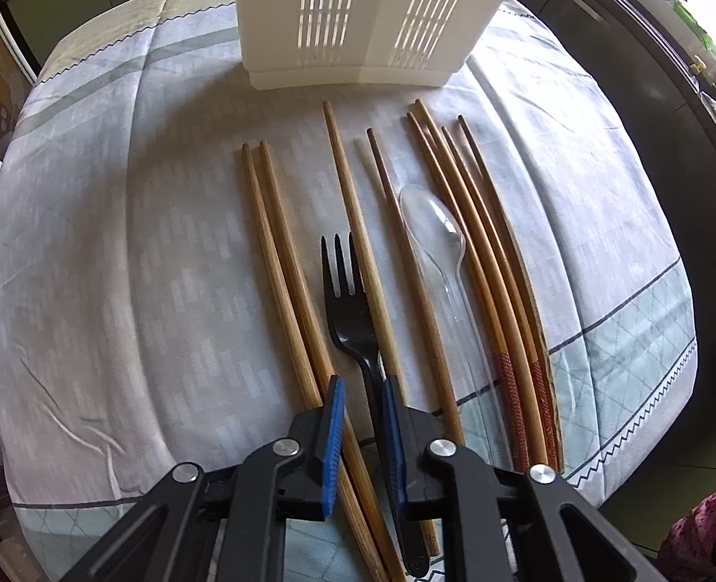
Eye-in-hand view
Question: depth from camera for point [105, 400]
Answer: About 116 mm

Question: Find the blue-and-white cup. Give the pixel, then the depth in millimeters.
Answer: I can't find the blue-and-white cup in this picture.

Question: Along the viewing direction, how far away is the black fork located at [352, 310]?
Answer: About 144 mm

